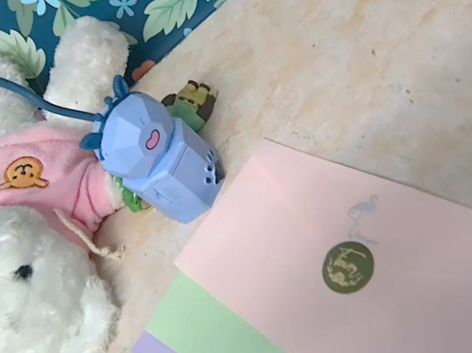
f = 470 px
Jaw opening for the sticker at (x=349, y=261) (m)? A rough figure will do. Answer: 0.03 metres.
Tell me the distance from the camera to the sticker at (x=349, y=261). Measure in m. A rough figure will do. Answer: 0.27 metres.
